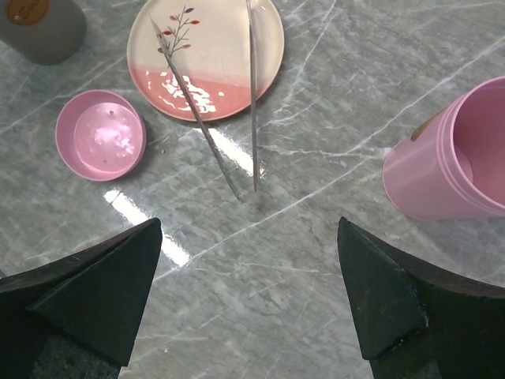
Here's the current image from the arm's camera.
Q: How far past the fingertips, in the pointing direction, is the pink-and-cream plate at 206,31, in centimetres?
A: Around 34.5 cm to go.
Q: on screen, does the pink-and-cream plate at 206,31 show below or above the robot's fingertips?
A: In the image, the pink-and-cream plate at 206,31 is above the robot's fingertips.
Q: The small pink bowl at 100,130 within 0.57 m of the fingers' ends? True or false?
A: True
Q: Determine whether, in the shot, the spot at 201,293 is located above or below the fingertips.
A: In the shot, the spot at 201,293 is below the fingertips.
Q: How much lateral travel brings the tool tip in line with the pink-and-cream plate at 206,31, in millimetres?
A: 68 mm to the left, approximately.
